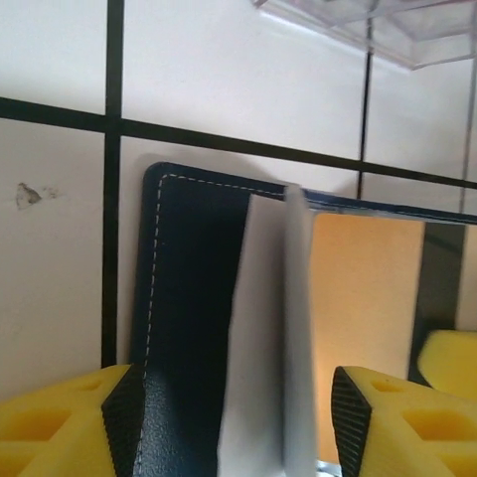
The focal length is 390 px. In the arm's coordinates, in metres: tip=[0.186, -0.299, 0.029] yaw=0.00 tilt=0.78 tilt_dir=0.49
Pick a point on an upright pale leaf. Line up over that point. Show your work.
Upright pale leaf: pixel (298, 338)
Where the gripper would land: (190, 358)
Gap right in the image ~ 0.028 m
Gap up in the image ~ 0.003 m
Image right, in the arm's axes = (cos(yaw), sin(yaw)) = (cos(0.00), sin(0.00)) = (1.000, 0.000)
Image up, in the arm's axes = (-sin(yaw), cos(yaw)) = (0.000, 1.000)
Move = gap right * image right + gap up * image up = 0.028 * (1.000, 0.000) + 0.003 * (0.000, 1.000) = (0.028, 0.003) m
Target = tip + move = (0.186, -0.299) + (0.028, 0.003) = (0.214, -0.296) m
Distance to move = sqrt(0.028**2 + 0.003**2) = 0.028 m
Already lined up (within 0.02 m)? 0.028 >= 0.02, so no
